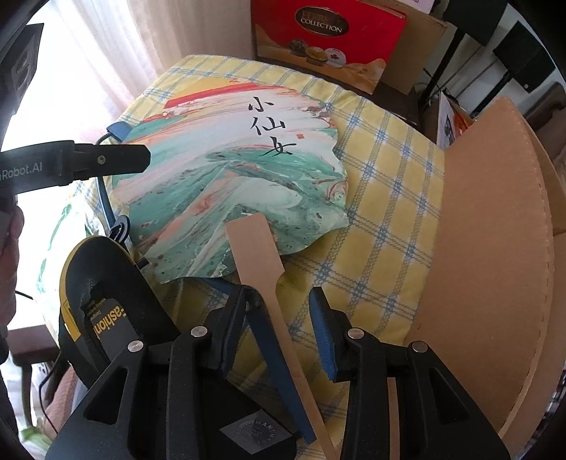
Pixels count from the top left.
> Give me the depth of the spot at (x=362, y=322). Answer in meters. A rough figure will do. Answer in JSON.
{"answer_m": 0.14}
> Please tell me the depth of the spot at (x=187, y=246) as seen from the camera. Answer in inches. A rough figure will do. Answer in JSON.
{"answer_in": 6}
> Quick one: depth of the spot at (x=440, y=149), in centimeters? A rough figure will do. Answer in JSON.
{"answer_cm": 18}
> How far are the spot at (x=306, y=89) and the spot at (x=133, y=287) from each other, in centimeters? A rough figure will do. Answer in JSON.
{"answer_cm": 23}
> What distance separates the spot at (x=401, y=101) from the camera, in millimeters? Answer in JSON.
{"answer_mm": 429}
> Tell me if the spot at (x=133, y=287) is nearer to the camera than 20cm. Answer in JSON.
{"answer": true}
